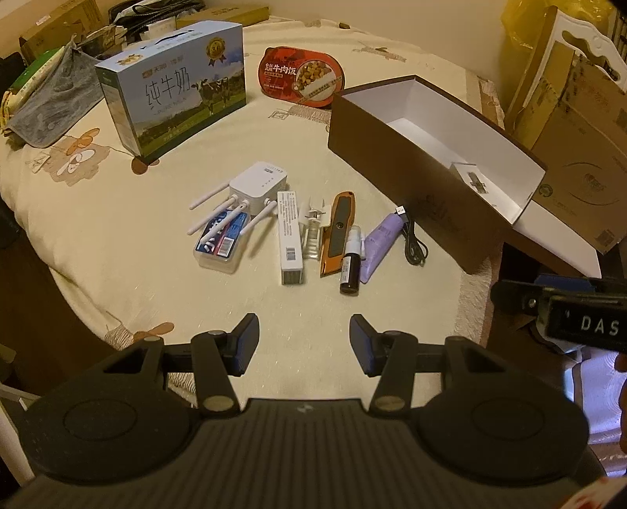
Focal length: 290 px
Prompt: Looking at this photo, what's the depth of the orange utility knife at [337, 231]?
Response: around 40.4 cm

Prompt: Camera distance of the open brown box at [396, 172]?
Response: around 42.3 cm

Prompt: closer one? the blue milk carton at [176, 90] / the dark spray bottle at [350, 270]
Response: the dark spray bottle

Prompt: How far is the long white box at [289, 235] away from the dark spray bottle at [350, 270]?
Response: around 8.9 cm

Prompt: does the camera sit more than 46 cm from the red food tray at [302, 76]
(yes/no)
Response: yes

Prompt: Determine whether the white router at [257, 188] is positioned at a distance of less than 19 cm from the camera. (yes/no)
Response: no

